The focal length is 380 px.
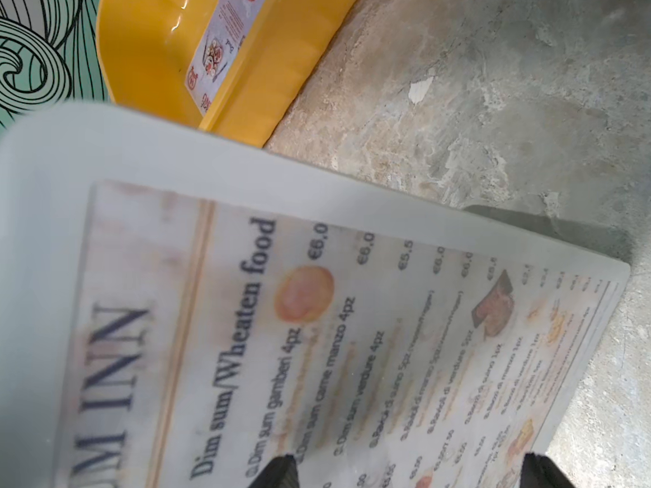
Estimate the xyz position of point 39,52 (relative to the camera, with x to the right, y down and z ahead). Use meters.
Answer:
(-0.401, -0.256, 0.656)

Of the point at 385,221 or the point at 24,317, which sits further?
the point at 385,221

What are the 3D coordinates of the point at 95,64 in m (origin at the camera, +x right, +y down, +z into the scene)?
(-0.351, -0.263, 0.698)

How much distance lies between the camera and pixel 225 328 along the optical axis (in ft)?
0.282

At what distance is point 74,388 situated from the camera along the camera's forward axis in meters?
0.078

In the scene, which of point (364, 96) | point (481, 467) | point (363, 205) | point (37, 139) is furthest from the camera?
point (364, 96)

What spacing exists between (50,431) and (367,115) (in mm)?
258

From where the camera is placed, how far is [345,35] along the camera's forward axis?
1.017 feet

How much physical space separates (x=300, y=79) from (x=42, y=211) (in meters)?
0.288

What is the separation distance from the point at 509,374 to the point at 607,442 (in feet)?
0.295

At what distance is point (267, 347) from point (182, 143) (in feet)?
0.145

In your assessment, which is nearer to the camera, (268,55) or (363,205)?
(363,205)

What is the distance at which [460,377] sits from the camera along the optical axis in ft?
0.419

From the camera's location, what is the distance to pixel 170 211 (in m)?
0.076

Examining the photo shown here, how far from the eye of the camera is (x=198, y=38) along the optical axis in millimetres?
463

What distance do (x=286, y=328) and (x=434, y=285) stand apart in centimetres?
4.5

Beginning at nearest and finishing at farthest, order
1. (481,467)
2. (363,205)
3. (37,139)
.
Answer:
(37,139), (363,205), (481,467)

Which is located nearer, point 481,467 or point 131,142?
point 131,142

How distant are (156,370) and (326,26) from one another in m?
0.285

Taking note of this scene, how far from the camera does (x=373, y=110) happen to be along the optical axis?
0.286 meters

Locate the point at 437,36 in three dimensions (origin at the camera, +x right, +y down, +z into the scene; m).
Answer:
(0.077, -0.131, 0.251)

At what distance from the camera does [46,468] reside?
8.0cm

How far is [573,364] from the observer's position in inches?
6.62
